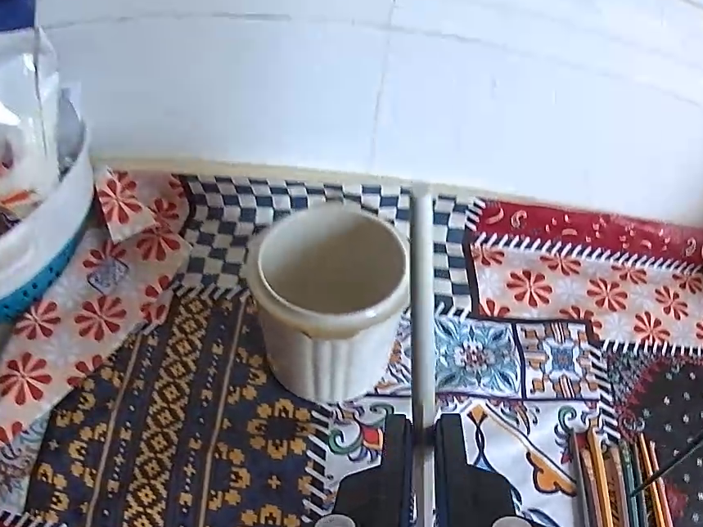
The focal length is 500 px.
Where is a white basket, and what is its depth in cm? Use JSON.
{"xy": [42, 260], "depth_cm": 25.7}
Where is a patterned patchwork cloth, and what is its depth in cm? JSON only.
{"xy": [181, 432], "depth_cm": 27.8}
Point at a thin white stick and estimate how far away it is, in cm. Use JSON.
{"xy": [422, 301], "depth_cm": 13.6}
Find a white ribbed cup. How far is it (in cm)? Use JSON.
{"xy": [332, 301], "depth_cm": 29.9}
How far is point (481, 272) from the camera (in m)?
0.408
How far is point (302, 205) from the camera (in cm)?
40.0
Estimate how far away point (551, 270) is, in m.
0.427
